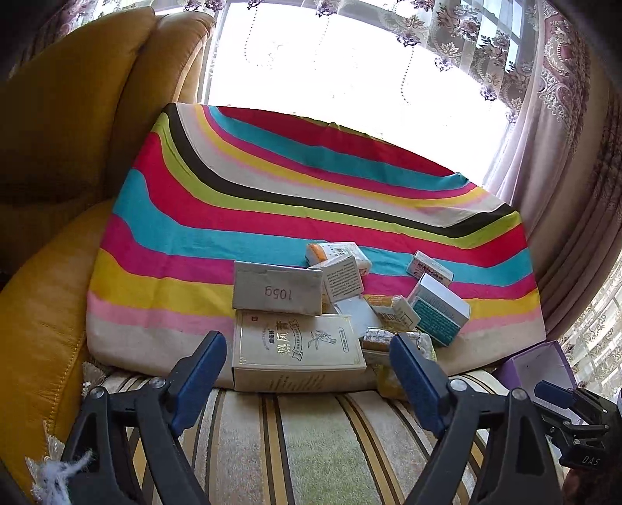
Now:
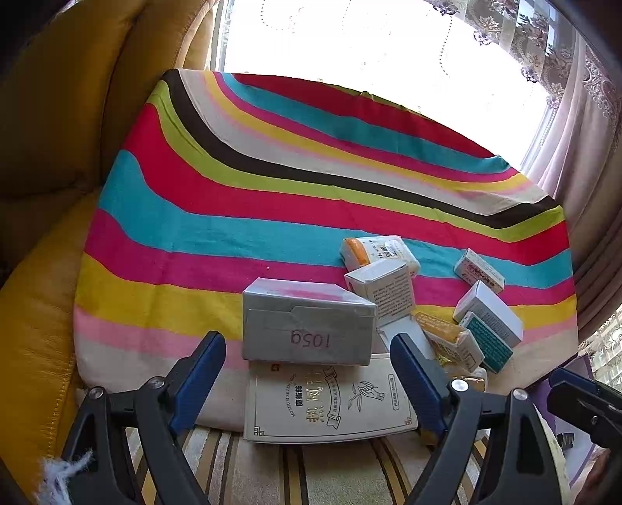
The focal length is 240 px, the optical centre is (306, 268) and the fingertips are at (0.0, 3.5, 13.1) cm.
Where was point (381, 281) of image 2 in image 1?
[333, 267]
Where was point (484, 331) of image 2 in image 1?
[430, 311]
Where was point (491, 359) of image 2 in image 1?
[440, 334]
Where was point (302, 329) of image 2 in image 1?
[272, 285]
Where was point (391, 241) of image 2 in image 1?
[347, 245]
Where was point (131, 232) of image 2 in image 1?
[139, 236]
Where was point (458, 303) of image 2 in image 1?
[409, 295]
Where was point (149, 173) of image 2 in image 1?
[152, 190]
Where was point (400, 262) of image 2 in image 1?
[349, 256]
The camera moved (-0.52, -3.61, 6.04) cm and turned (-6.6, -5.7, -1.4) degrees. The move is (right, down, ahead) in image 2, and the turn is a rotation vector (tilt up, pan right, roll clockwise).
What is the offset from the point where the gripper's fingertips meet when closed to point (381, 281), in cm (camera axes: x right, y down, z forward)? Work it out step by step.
Same point in image 1: (333, 267)
Lens distortion: small
Without the rotation = (333, 267) rotated by (6.6, 5.7, 1.4) degrees = (358, 240)
Disparity in y = 240 - 281 = -41 px
Pixels from centre = 240 - 268 = -28 px
Depth = (focal length × move down - pixels from centre × move ahead) / disparity = (240 × (-3.61) - (-28) × 6.04) / (-41) = (-866.4 - (-169.12)) / (-41) = -697.28 / (-41) = 17.0 cm
Right of the camera ≈ 5.5 cm
Down from the camera ≈ 0.9 cm
Offset = (right, down, depth) - fingertips = (5.5, 0.9, 17.0) - (0.0, 3.5, 13.1) = (5.5, -2.6, 3.9) cm
Is that point where the fingertips would close? no
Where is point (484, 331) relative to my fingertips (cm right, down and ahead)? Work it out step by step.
Same point in image 1: (430, 311)
Lens distortion: too large to triangulate
Depth ≈ 18.0 cm
Right of the camera ≈ 17.3 cm
Down from the camera ≈ 6.1 cm
Offset = (right, down, depth) - fingertips = (17.3, 6.1, 18.0) - (0.0, 3.5, 13.1) = (17.3, 2.6, 4.9) cm
Is that point where the fingertips would close? no
